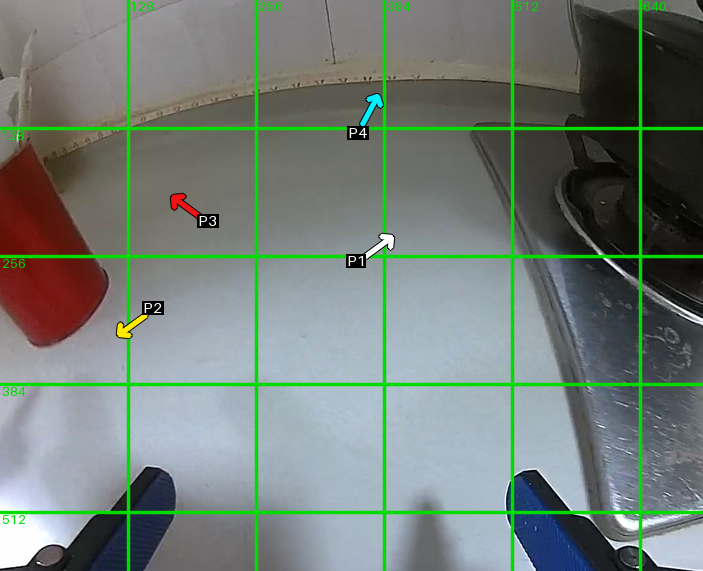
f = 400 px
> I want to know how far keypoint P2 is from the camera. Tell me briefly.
Keypoint P2 has a depth from the camera of 0.243 m.
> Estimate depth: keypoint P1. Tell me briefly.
The distance from the camera to keypoint P1 is 0.282 m.
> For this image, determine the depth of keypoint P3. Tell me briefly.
From the viewpoint of this photo, keypoint P3 is 0.370 m away.
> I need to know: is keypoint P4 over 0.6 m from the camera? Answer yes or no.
No.
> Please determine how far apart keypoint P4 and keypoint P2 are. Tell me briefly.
The straight-line distance between keypoint P4 and keypoint P2 is 0.383 m.
